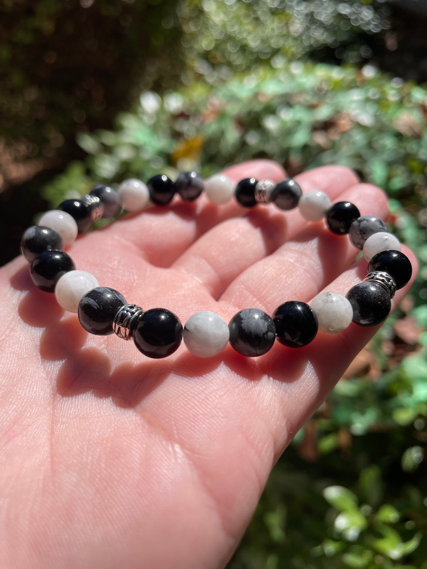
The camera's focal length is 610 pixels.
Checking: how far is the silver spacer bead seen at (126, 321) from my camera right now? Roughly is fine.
105 mm

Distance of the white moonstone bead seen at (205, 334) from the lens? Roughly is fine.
102 mm

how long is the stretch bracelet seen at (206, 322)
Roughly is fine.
70 mm

